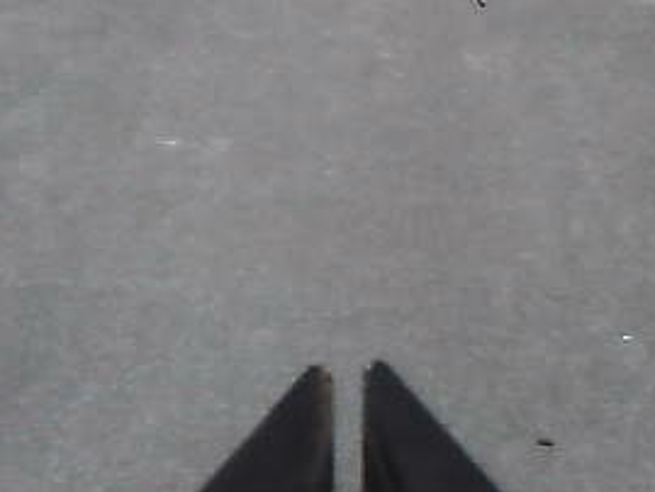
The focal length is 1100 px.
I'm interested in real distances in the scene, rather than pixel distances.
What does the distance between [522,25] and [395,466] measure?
377 millimetres

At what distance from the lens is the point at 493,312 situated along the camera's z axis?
1.030 ft

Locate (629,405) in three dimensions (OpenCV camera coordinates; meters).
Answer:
(0.077, 0.041, 0.288)

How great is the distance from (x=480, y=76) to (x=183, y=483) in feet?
0.705

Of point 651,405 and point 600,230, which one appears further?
point 600,230

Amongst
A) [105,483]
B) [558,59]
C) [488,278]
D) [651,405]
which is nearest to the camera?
[105,483]

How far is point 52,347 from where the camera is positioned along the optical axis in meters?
0.297

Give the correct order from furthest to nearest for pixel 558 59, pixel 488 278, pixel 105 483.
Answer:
pixel 558 59 → pixel 488 278 → pixel 105 483

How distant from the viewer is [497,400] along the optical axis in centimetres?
28.8

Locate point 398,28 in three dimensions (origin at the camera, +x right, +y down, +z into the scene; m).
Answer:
(0.029, -0.090, 0.448)

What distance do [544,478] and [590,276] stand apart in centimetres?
7.9

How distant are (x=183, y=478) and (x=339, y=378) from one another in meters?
0.049

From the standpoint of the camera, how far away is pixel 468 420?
282 mm

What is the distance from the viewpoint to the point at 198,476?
0.266m

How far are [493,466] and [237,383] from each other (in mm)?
68

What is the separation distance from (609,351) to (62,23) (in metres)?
0.256

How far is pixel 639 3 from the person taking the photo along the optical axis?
473 mm

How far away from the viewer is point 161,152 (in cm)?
37.0

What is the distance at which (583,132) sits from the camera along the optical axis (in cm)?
39.0

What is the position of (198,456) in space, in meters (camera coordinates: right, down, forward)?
(-0.031, 0.050, 0.270)

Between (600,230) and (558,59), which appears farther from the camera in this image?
(558,59)

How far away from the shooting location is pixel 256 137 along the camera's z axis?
379mm
